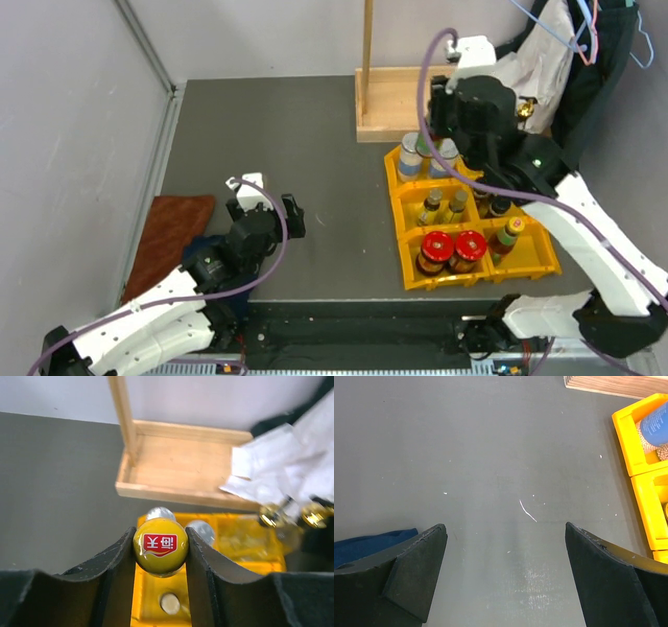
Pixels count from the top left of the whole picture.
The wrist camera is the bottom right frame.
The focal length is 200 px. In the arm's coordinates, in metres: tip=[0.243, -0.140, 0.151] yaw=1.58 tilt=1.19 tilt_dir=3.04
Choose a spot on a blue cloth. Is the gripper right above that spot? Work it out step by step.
Blue cloth: at (370, 542)
Where the gripper would land: (479, 545)
Error right in the picture ≈ -0.125 m
Error up in the picture ≈ -0.002 m
Picture right, in the arm's axes = (cos(yaw), sin(yaw)) = (cos(1.58), sin(1.58)) = (-0.009, 1.000)
Picture up, in the arm's axes = (-sin(yaw), cos(yaw)) = (-1.000, -0.009)
Move = error right · picture right + error up · picture up = -0.125 · (-0.009, 1.000) + (-0.002) · (-1.000, -0.009) = (0.003, -0.125) m
Target = tip + move = (0.243, -0.140) + (0.003, -0.125) = (0.246, -0.265) m
Distance to move = √(0.003² + (-0.125)²) = 0.125 m
Lined up (within 0.02 m)? 0.125 ≥ 0.02, so no
